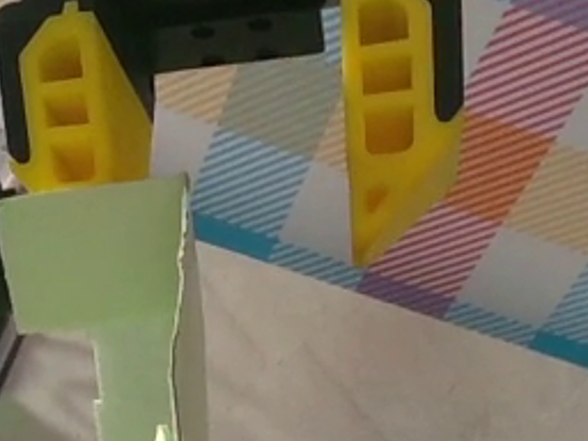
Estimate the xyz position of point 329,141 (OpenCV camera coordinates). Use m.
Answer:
(0.027, -0.065, 0.780)

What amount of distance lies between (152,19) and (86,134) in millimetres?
52

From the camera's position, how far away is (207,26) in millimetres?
251

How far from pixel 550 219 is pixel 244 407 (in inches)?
13.41

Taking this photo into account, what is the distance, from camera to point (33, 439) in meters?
0.530

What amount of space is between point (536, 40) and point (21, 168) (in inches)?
23.01

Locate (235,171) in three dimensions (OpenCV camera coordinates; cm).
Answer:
(-5.3, -4.2, 79.9)

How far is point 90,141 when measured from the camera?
0.693 ft

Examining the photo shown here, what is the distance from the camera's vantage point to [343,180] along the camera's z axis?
80.0cm

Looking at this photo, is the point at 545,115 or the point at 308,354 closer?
the point at 308,354

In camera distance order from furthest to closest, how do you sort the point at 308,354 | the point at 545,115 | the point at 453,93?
1. the point at 545,115
2. the point at 308,354
3. the point at 453,93

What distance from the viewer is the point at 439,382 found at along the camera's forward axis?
0.728m

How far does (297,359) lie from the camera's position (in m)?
0.688

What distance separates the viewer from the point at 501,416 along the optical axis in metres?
0.721

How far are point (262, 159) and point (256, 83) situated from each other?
0.230ft

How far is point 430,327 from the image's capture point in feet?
2.582

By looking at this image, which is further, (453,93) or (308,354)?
(308,354)

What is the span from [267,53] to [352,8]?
0.060 m

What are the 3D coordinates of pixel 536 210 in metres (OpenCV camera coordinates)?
(0.204, -0.007, 0.809)

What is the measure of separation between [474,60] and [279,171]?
0.181 metres

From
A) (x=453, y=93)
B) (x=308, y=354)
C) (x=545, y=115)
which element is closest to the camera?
(x=453, y=93)

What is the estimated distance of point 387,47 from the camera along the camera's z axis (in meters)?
0.204
